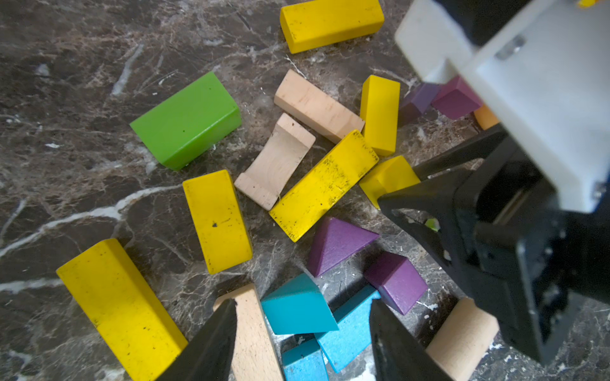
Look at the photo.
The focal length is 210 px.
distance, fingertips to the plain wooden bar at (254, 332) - 7.6 cm.
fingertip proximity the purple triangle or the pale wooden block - The purple triangle.
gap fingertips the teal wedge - 5.9 cm.
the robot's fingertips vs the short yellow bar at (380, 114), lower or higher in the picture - Lower.
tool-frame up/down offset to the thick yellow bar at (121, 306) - Down by 3.3 cm.
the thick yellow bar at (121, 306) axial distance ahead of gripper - 2.6 cm.
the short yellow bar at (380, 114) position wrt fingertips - Right by 6.8 cm; up by 5.9 cm; forward by 13.0 cm.
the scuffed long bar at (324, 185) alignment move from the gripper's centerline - Right by 1.6 cm; up by 1.8 cm.
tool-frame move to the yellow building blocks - Left by 5.5 cm; up by 1.0 cm; forward by 5.1 cm.
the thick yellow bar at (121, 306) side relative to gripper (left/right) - Left.
